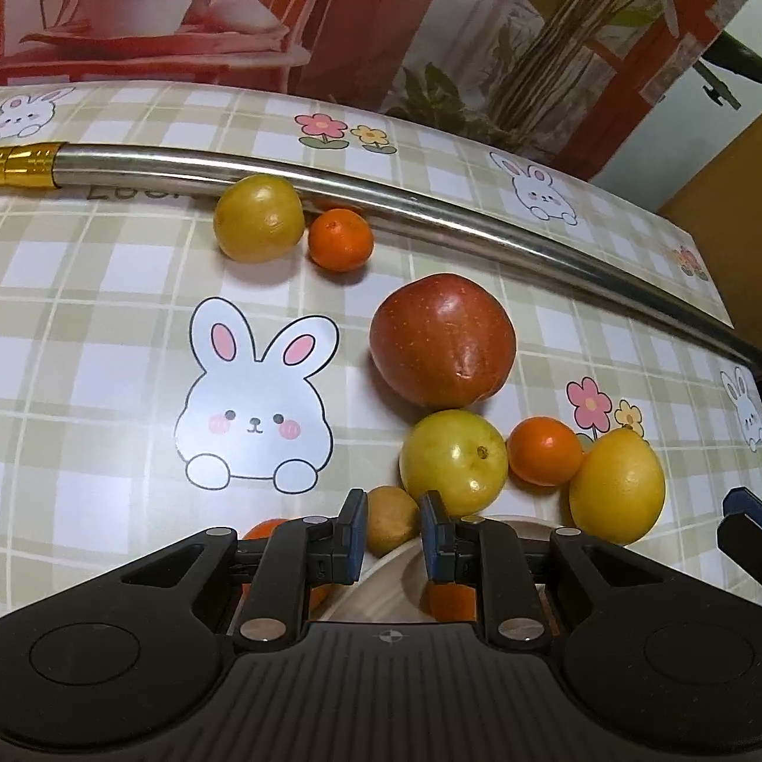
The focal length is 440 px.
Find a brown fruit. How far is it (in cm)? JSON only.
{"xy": [444, 345], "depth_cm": 17.9}
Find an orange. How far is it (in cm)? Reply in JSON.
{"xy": [340, 236], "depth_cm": 21.7}
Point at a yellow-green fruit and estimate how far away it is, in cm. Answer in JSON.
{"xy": [616, 490], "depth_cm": 19.1}
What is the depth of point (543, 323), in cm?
28.2
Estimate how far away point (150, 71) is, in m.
0.356
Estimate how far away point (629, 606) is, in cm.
6.0
